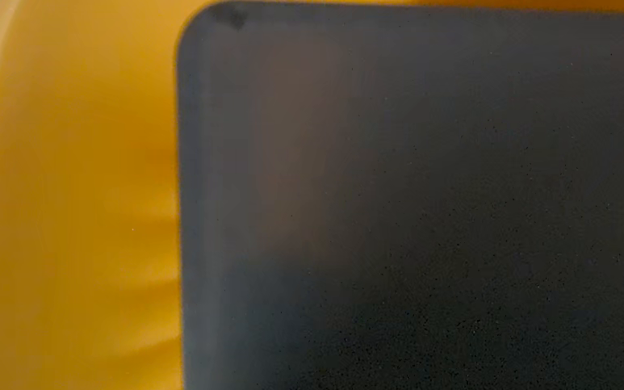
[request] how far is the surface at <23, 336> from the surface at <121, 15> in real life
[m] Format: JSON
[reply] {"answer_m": 0.054}
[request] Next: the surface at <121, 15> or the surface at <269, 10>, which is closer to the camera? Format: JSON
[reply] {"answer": "surface at <269, 10>"}
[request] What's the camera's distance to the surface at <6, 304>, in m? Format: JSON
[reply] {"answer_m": 0.103}
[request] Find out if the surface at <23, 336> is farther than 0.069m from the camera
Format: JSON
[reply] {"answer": true}
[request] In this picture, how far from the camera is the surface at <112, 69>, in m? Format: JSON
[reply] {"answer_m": 0.104}
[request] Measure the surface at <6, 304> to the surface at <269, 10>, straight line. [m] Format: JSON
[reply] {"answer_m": 0.069}
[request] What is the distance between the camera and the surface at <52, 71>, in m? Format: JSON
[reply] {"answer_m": 0.099}
